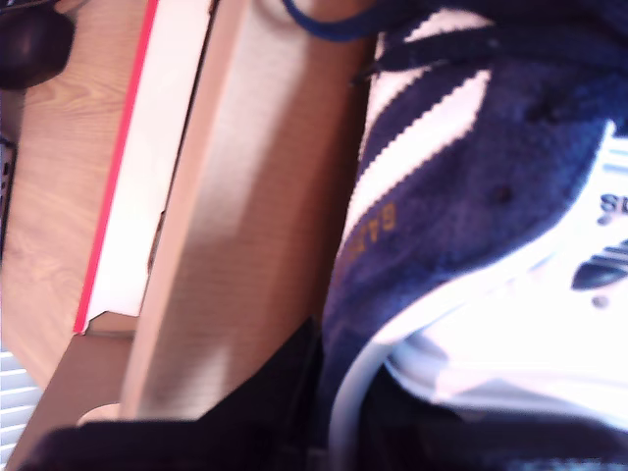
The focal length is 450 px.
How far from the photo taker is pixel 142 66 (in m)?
0.30

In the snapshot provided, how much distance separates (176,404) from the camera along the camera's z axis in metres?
0.14

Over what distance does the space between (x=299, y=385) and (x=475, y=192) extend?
5.1cm

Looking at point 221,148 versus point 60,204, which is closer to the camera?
point 221,148

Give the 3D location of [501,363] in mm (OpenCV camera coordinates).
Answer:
(34, 24, 84)

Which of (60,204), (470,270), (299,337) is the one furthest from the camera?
(60,204)

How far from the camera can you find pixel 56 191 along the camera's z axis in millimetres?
456

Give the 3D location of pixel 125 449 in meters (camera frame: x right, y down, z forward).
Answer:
(-0.023, 0.025, 0.053)

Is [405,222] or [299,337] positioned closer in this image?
[405,222]

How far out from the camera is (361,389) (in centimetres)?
8.9

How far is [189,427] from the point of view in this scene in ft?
0.19

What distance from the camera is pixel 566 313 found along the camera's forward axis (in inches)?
3.29

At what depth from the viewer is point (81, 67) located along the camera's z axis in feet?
1.48

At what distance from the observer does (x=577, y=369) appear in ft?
0.28

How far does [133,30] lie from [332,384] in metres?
0.41

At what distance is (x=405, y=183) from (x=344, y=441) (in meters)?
0.05

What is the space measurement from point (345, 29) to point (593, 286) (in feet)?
0.29

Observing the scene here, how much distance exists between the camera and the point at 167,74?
30.5 cm

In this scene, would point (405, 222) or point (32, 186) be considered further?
point (32, 186)

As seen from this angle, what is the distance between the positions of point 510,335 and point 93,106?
44.8 centimetres

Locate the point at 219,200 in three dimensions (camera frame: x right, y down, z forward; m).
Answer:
(-0.028, -0.010, 0.126)

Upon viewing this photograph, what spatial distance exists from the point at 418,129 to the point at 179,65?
0.859 feet

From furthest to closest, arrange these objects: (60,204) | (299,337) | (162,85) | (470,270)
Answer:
(60,204)
(162,85)
(299,337)
(470,270)
